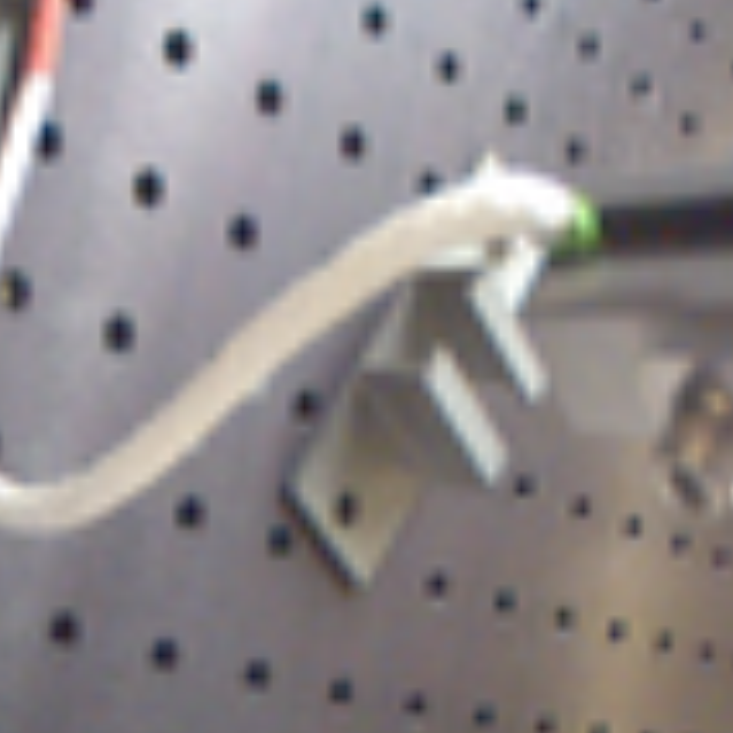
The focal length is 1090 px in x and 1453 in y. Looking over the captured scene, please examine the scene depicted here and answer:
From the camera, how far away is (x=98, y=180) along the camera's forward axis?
0.732 feet

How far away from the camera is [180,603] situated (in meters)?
0.239

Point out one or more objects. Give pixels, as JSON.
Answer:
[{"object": "cable", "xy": [242, 387]}]

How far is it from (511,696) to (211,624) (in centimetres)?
9.8

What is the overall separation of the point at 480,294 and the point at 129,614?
3.80 inches

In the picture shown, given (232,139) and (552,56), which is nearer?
(232,139)

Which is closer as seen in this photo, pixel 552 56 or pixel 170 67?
pixel 170 67

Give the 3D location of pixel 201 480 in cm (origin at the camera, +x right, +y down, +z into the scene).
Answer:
(-3.7, 1.9, 24.1)

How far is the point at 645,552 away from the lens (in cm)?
33.1

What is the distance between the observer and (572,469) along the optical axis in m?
0.310

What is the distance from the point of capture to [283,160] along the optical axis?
25.0 centimetres

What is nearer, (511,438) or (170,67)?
(170,67)

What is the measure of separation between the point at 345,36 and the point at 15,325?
97 mm

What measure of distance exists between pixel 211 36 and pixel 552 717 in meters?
0.176

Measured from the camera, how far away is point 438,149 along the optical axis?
27.7cm

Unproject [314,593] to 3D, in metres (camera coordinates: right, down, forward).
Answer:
(-0.012, 0.041, 0.259)

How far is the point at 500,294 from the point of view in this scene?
0.253 meters

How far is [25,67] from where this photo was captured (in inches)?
8.18
